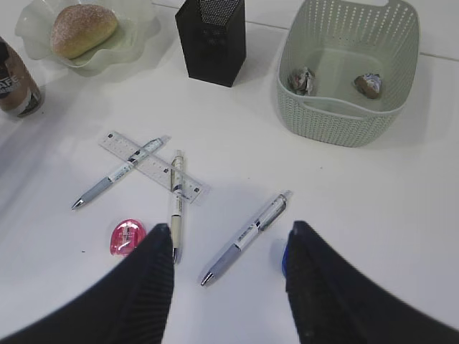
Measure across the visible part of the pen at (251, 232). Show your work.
Physical size ≈ 15.0 cm
Edge pixels: (201, 285), (290, 192)
Size in pixels = √((290 − 201)² + (285 − 192)²) = 129 px
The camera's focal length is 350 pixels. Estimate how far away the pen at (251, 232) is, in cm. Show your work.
Depth = focal length × physical size ÷ size in pixels = 350 × 15.0 ÷ 129 = 40.7 cm
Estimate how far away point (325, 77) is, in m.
0.525
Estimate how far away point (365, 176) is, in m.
0.439
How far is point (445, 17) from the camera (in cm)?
57.9
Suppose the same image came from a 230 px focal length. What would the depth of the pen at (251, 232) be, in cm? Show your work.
Depth = focal length × physical size ÷ size in pixels = 230 × 15.0 ÷ 129 = 26.7 cm
